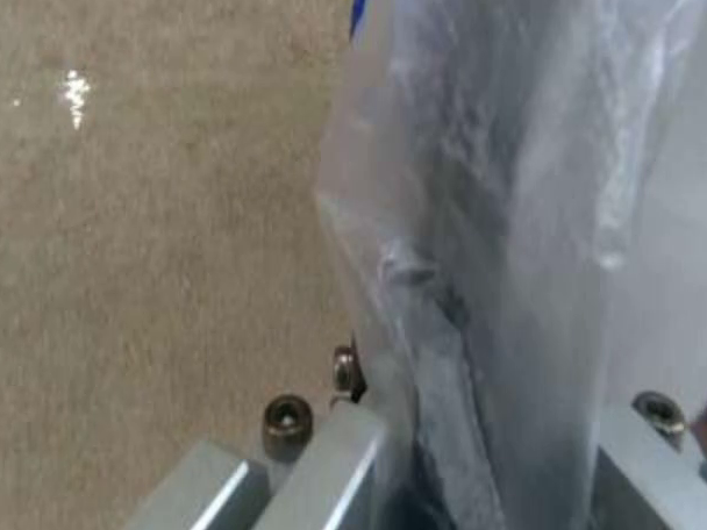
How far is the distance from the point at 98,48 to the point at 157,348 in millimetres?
181

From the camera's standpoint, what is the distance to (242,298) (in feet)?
1.346

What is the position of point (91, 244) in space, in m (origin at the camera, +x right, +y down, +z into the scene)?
(-0.183, -0.011, 0.403)

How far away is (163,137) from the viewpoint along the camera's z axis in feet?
1.398

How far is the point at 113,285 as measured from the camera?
400mm

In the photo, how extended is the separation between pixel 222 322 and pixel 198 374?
0.103 feet

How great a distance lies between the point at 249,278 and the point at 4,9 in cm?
24.1

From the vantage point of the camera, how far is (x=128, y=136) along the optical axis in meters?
0.423

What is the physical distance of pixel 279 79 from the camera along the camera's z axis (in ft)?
1.475

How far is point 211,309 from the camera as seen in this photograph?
0.406 m

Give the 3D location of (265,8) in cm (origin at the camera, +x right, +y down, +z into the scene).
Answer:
(-7.1, -15.8, 46.1)

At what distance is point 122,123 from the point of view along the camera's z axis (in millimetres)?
424

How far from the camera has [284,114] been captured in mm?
444

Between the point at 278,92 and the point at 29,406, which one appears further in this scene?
the point at 278,92

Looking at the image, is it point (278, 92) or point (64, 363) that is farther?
point (278, 92)

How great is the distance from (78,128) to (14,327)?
0.374 feet

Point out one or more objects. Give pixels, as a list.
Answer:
- bag [516,210]
